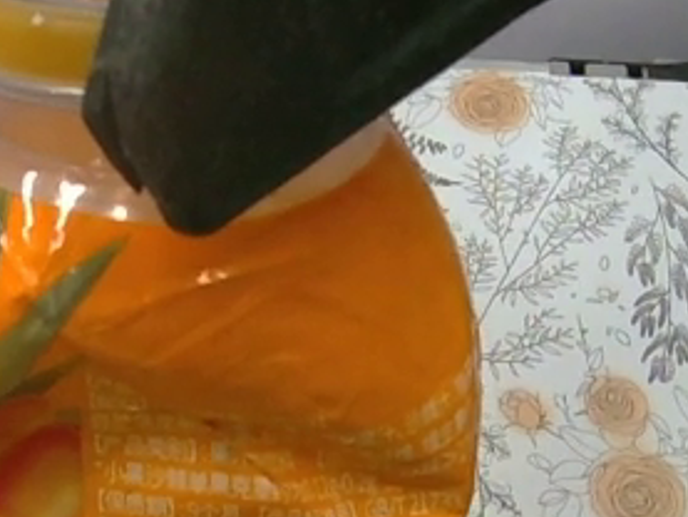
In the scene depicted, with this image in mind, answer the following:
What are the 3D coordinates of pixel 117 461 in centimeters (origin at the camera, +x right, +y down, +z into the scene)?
(-1.8, 1.6, 7.6)

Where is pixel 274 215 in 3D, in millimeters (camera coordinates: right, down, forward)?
(-5, -3, 72)

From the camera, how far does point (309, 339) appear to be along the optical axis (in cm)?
7.5

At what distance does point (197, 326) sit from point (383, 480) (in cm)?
2.5

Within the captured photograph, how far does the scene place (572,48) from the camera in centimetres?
59.0

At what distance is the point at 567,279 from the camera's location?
0.477 metres

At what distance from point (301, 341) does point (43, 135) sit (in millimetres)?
25

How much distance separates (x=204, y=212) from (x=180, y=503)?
0.095 ft

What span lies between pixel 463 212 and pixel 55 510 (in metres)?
0.427

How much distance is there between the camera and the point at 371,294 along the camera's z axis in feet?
0.258

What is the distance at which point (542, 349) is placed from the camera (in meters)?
0.454

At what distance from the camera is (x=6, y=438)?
7.4 cm

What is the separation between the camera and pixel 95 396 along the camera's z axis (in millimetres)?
73

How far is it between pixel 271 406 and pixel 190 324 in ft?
0.034

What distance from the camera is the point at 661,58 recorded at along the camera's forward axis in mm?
603

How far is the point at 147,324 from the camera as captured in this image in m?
0.070

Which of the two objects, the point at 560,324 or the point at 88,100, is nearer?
the point at 88,100

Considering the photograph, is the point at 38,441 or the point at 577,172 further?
the point at 577,172

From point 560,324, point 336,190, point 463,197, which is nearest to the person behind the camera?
point 336,190

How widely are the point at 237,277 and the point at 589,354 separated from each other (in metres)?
0.403

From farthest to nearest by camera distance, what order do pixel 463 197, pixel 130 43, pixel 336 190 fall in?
pixel 463 197 → pixel 336 190 → pixel 130 43

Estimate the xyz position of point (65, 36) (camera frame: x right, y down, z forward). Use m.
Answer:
(-0.019, -0.015, 0.066)

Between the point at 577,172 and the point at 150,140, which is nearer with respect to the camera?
the point at 150,140
